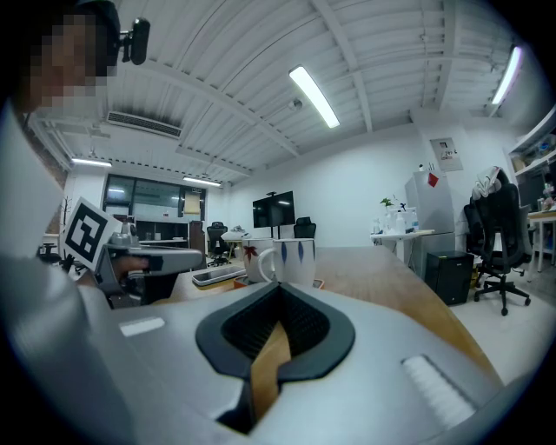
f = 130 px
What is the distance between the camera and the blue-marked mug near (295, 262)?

Maybe 0.192 m.

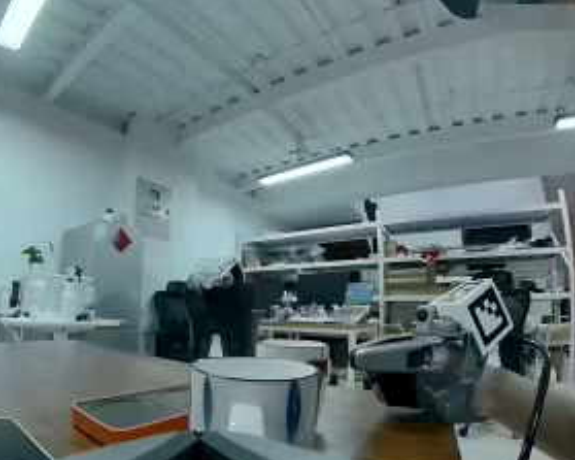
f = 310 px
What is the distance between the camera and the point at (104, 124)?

Maybe 2.873 m.

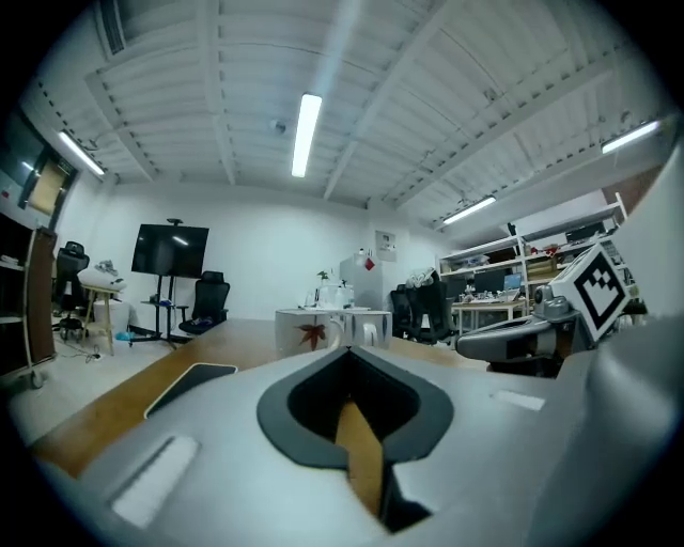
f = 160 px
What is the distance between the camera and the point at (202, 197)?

Maybe 2.153 m.

